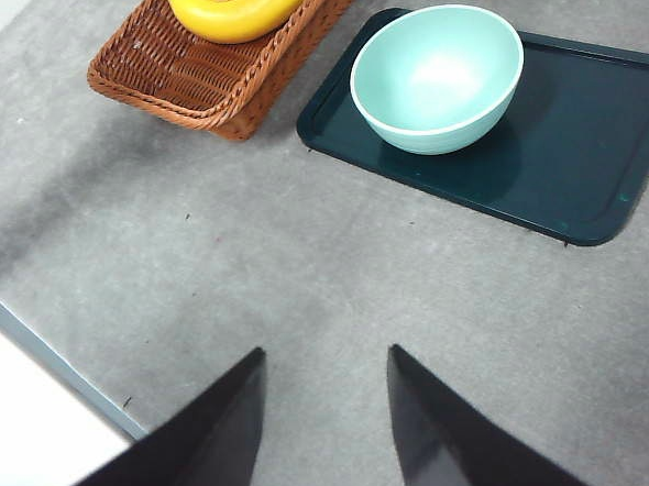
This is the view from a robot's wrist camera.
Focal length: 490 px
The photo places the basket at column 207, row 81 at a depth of 0.50 m.
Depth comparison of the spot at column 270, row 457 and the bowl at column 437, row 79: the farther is the bowl at column 437, row 79.
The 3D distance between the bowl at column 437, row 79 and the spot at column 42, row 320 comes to 0.39 m.
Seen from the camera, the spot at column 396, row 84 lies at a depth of 0.40 m.
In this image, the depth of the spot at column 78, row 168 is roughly 0.51 m.
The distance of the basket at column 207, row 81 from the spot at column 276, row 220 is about 0.19 m.
